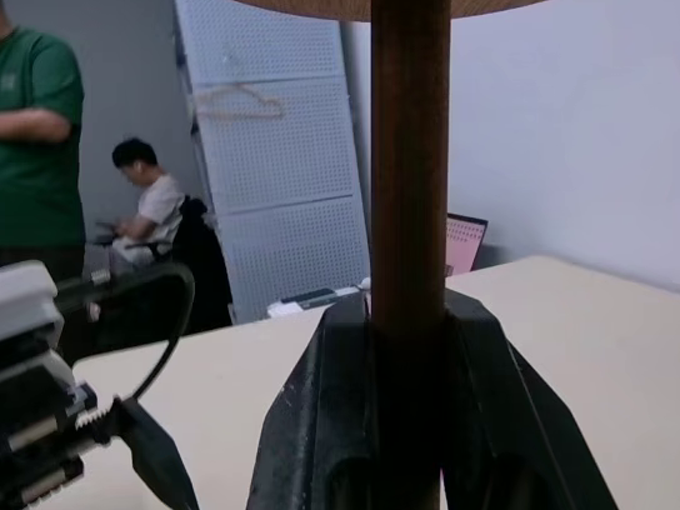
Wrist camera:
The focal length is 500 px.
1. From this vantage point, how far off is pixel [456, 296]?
Along the camera's viewing axis, pixel [456, 296] is 8.3 cm out.
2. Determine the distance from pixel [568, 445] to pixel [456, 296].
The direct distance between pixel [568, 445] and pixel [456, 296] works out to 3.0 cm.
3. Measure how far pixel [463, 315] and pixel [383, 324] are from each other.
The actual distance between pixel [463, 315] and pixel [383, 324] is close to 1.2 cm.
